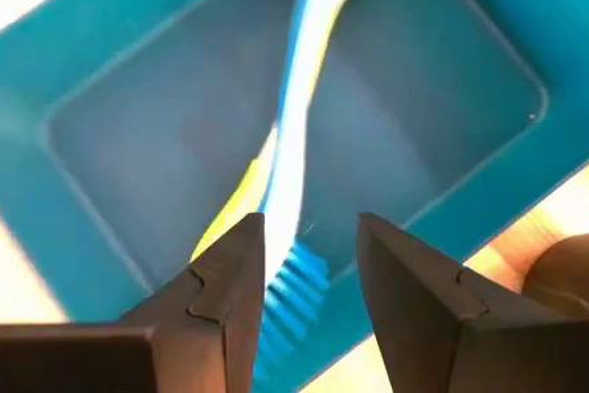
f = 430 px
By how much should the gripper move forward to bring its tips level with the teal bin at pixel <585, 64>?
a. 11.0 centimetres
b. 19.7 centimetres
a. 11.0 centimetres
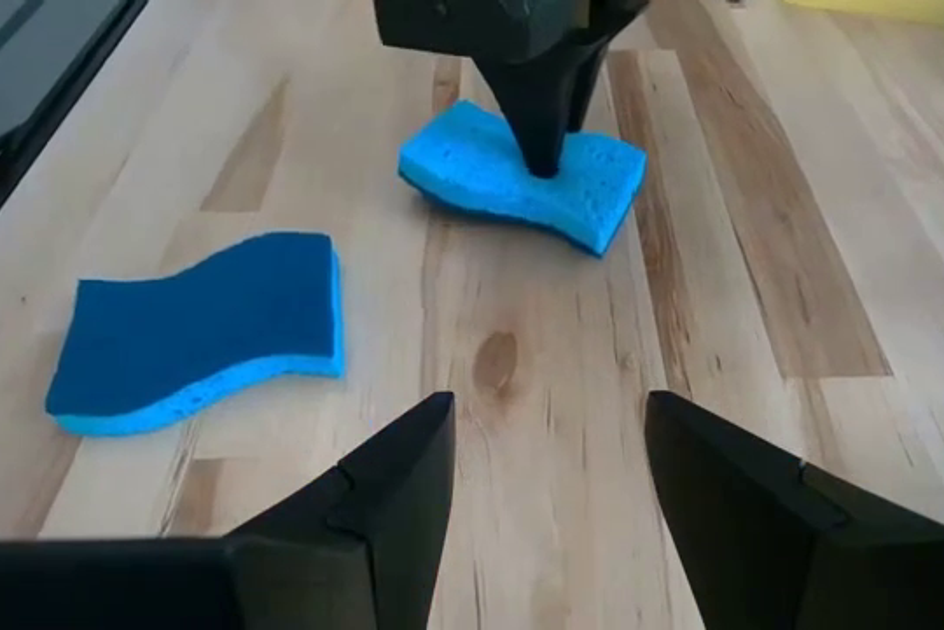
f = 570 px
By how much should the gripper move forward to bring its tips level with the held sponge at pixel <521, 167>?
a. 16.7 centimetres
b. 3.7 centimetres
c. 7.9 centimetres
a. 16.7 centimetres
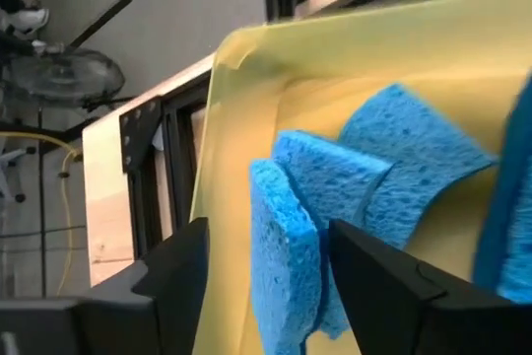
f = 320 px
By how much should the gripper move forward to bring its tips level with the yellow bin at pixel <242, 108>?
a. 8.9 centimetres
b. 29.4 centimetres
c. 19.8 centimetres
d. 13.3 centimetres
d. 13.3 centimetres
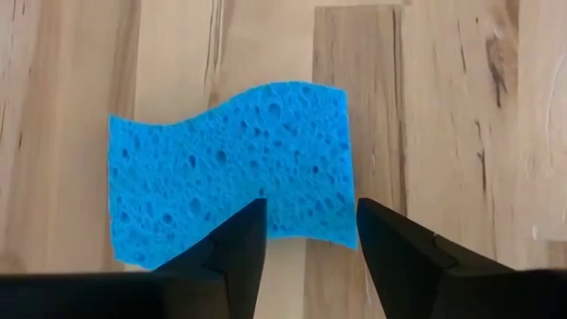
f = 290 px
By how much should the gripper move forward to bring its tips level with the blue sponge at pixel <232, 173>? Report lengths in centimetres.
0.8 centimetres
